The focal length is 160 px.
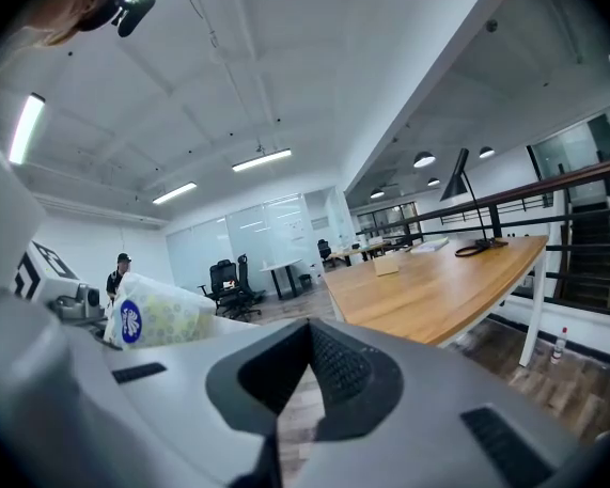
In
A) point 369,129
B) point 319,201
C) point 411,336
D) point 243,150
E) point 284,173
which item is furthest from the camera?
point 319,201

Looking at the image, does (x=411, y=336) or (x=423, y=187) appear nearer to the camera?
(x=411, y=336)

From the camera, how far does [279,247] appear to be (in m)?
4.027

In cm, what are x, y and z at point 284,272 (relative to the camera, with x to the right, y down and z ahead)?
(-49.5, 70.7, 389.9)

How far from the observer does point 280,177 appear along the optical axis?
4.057m

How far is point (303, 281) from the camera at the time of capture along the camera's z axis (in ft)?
12.892

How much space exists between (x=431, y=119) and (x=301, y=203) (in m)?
4.247

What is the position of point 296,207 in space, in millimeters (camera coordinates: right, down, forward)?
(-219, -927, 4047)

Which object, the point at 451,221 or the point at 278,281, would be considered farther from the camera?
the point at 451,221

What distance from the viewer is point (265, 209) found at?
407.2 cm

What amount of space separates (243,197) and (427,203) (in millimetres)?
6729

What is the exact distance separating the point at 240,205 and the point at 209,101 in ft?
8.247

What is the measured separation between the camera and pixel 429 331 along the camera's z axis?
27.8 cm

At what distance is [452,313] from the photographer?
0.964 ft

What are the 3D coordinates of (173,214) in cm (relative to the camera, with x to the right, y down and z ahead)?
(-402.2, -89.1, 413.8)

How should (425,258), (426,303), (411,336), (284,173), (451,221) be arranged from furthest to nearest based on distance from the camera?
(451,221) > (284,173) > (425,258) > (426,303) > (411,336)

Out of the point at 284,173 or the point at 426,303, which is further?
the point at 284,173

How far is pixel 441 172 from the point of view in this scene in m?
4.951

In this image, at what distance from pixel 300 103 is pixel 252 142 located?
4.283 feet

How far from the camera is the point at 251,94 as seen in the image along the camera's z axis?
2132 millimetres

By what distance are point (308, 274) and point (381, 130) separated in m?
3.266

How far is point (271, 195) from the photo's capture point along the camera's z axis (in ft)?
13.314

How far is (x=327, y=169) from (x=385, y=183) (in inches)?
104.22
